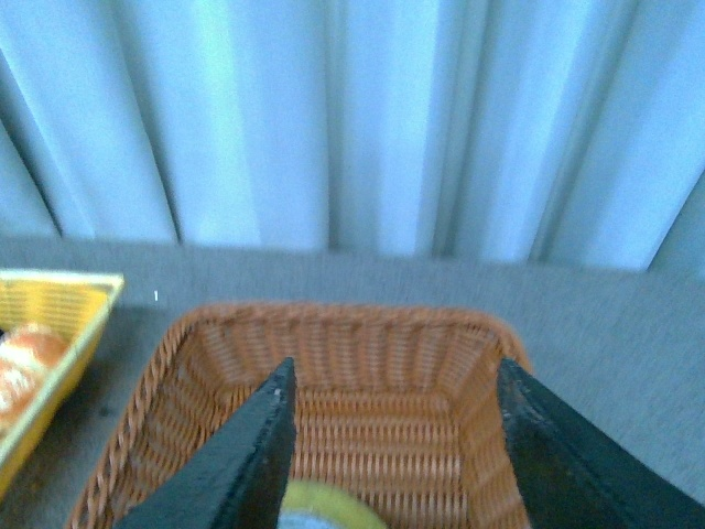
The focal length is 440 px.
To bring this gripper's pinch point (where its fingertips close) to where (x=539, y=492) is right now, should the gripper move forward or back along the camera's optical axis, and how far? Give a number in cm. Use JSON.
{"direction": "back", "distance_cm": 2.0}

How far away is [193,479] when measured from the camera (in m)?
0.064

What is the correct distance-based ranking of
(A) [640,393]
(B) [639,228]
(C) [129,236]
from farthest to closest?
(C) [129,236] → (B) [639,228] → (A) [640,393]

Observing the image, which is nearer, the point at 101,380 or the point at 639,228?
the point at 101,380

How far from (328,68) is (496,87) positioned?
0.154m

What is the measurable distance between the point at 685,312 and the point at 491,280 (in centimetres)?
20.1

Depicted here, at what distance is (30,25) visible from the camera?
13.42 inches

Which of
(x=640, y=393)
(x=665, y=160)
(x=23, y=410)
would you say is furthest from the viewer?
(x=665, y=160)

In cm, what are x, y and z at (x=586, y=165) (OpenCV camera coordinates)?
(24.0, -10.7, 44.7)

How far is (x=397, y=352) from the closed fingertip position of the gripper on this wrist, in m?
0.228

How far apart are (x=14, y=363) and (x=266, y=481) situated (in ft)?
1.098

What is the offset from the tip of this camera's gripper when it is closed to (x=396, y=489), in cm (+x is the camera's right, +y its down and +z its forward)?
(2.1, 12.3, 18.9)

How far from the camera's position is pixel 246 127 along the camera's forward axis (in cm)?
39.5

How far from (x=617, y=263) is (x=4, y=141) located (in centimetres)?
64.5

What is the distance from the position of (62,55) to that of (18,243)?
25.5 cm

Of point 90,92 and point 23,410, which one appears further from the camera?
point 90,92

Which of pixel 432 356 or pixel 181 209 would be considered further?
pixel 181 209

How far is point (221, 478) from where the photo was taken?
6.4 cm

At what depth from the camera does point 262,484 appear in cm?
7.6

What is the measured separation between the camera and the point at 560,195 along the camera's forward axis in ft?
1.482

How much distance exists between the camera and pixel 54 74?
36.4 centimetres

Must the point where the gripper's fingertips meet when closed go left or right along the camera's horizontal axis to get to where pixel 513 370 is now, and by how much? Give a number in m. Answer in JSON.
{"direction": "right", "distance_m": 0.026}

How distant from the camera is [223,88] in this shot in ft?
1.249

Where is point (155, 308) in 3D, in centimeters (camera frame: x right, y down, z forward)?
(-20.8, 4.0, 46.2)

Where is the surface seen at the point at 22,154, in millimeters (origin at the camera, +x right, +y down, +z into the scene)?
(-349, -121, 458)

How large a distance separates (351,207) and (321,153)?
73 mm

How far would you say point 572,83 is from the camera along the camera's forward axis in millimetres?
368
